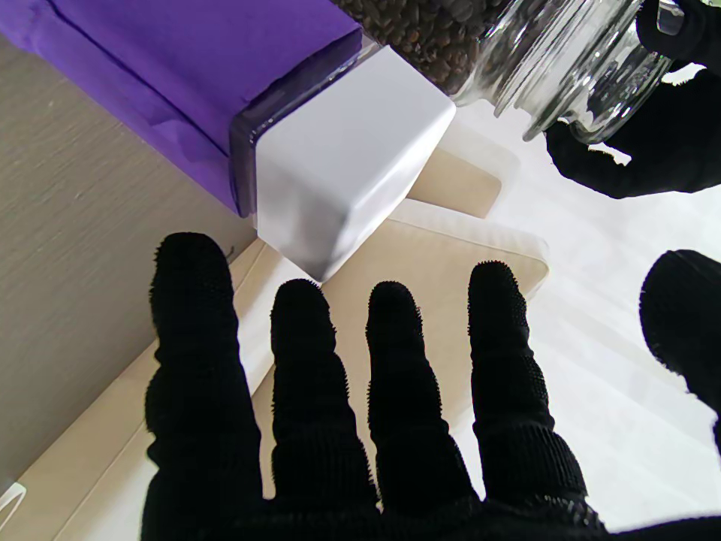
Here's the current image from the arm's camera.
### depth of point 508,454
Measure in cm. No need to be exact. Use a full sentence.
Looking through the camera, point 508,454 is about 9 centimeters away.

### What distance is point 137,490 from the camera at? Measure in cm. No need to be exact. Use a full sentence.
Along the camera's viewing axis, point 137,490 is 42 centimeters out.

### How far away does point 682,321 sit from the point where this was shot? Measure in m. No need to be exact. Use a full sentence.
The distance between the lens and point 682,321 is 0.07 meters.

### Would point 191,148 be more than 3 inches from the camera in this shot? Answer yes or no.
yes

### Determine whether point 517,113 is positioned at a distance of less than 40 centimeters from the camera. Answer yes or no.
no

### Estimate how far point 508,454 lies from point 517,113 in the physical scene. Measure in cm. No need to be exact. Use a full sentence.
The straight-line distance between point 517,113 and point 508,454 is 54 centimeters.

